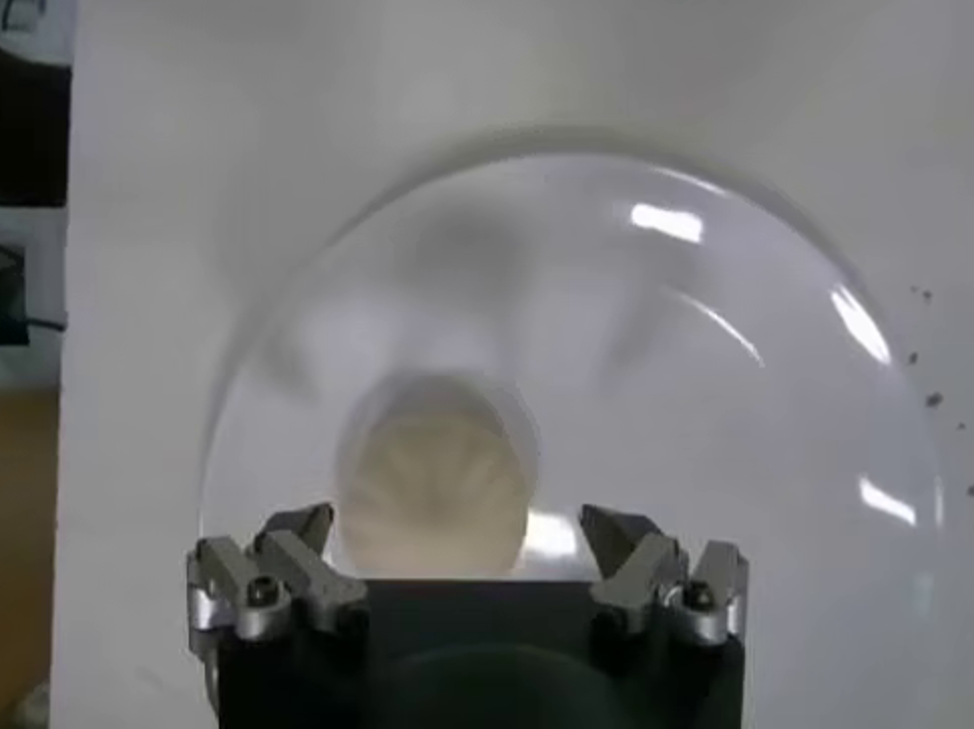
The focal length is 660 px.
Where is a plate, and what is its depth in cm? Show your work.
Position in the image: (577, 282)
Edge pixels: (283, 294), (939, 527)
Size in the image = sqrt((939 - 283)**2 + (527 - 294)**2) = 696 px
Physical size ~ 30.7 cm
Depth = focal length * physical size / size in the image = 660 * 30.7 / 696 = 29.1 cm
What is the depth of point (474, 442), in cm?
27.3
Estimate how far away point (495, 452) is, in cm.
27.5
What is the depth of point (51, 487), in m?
0.98
